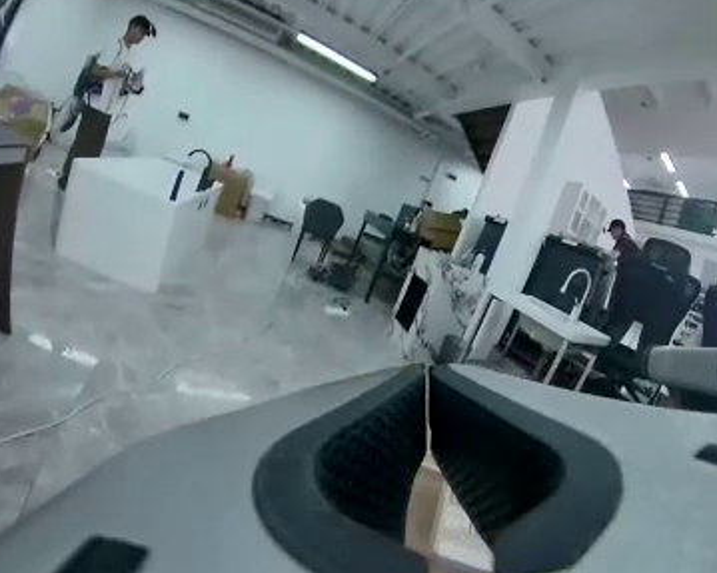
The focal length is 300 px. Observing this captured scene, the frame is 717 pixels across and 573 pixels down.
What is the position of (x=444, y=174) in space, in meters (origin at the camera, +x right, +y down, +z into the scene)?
(1.400, -1.841, 4.595)

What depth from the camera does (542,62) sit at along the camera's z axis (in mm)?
1849

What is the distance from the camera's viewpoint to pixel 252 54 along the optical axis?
3542mm

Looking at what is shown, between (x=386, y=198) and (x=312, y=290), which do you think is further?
(x=386, y=198)

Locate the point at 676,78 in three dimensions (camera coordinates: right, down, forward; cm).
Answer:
(206.9, -128.3, 98.5)

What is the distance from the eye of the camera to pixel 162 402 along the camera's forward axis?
3.622ft

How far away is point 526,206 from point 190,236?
2542mm

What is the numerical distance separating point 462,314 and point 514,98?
2.307 meters

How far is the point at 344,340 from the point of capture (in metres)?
2.188

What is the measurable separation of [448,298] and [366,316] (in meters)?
0.851

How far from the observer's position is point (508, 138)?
8.532 ft

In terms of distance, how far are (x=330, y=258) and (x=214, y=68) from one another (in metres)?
3.200

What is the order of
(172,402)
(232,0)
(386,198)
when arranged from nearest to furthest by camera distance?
(172,402)
(232,0)
(386,198)

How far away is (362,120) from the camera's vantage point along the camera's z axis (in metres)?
4.381

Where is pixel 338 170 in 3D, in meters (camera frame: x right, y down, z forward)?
(-0.362, -1.835, 4.618)

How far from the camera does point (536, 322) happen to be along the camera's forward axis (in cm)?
157.2

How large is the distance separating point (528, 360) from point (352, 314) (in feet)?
4.824

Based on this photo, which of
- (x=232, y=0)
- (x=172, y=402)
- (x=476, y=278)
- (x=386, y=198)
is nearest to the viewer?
(x=172, y=402)

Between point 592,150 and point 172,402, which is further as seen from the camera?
point 592,150

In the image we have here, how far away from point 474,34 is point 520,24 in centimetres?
51.7

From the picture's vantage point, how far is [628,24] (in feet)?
3.336

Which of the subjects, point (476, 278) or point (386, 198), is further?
point (386, 198)

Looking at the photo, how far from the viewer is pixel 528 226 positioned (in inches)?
77.54
